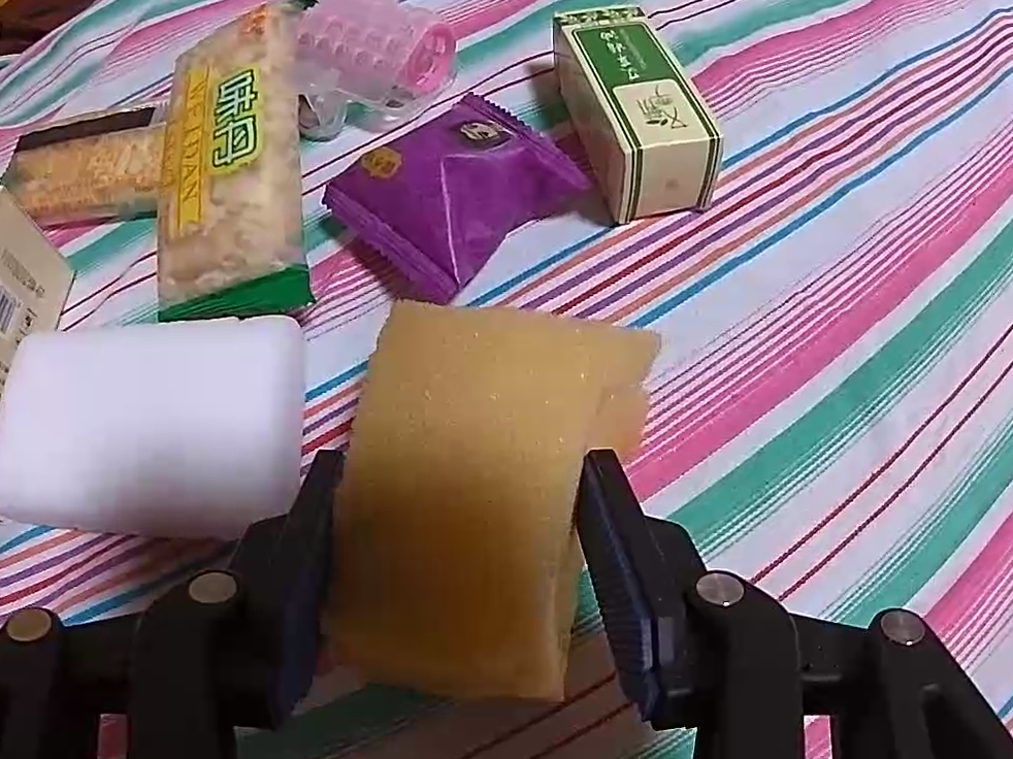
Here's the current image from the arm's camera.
Which way, left or right in the camera's view, would the white foam block @ x=146, y=427 move if kicked on the side turned toward the yellow sponge?
A) right B) left
Answer: B) left
After exchanging the two side halves of this picture, would the left half contain the white foam block @ x=146, y=427?
A) yes B) no
Answer: B) no
